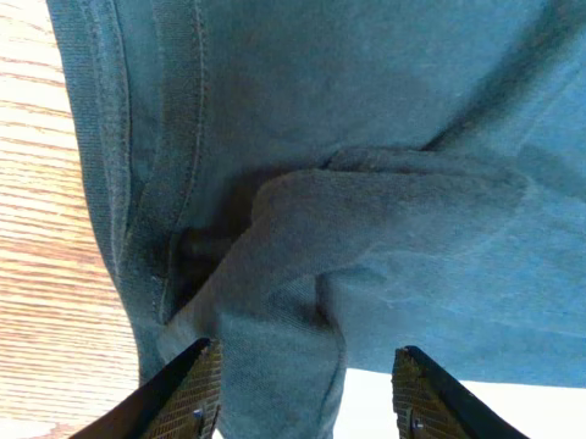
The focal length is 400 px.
**Question:** remaining fingertip advance to the dark garment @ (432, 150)?
a. 2.8 inches
b. 5.5 inches
c. 0.7 inches
d. 1.4 inches
**Answer:** a. 2.8 inches

**Question:** In the wrist camera image, does the gripper need to move up or down to point straight at the dark garment?
a. down
b. up
**Answer:** b. up

**Question:** The gripper must shift which way to line up with the dark garment, left or right?
a. right
b. left
**Answer:** a. right

